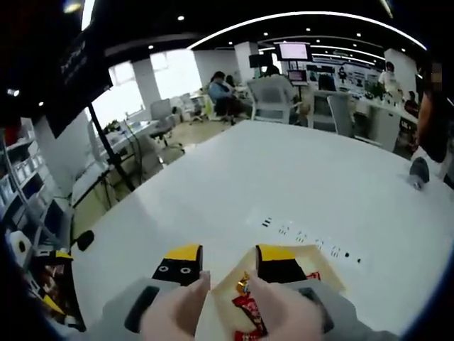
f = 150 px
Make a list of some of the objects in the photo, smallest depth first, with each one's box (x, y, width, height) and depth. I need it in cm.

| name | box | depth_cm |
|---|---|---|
| gold wrapped candy | [236, 271, 14, 25] | 20.2 |
| gray office chair | [327, 95, 54, 52] | 66.8 |
| gray office chair | [247, 77, 54, 47] | 147.0 |
| computer monitor | [288, 70, 19, 12] | 190.7 |
| gray office chair | [150, 99, 35, 54] | 240.9 |
| computer monitor | [249, 53, 23, 15] | 273.9 |
| computer monitor | [321, 65, 14, 8] | 379.2 |
| computer monitor | [306, 65, 13, 7] | 423.3 |

